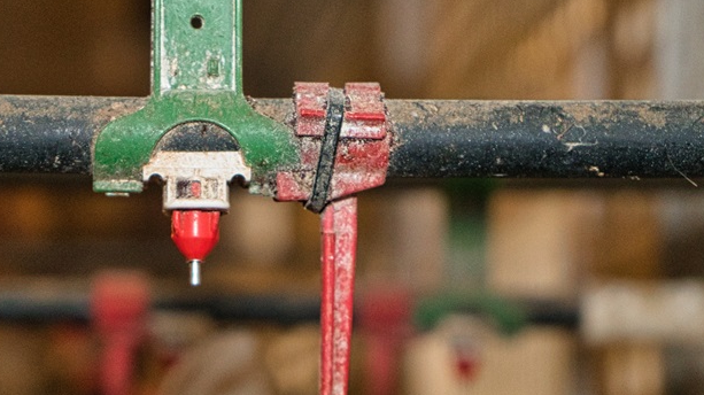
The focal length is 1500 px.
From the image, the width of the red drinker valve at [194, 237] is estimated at 0.015 m.
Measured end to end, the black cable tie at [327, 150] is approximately 0.038 m.
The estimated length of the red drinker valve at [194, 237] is 0.024 m.
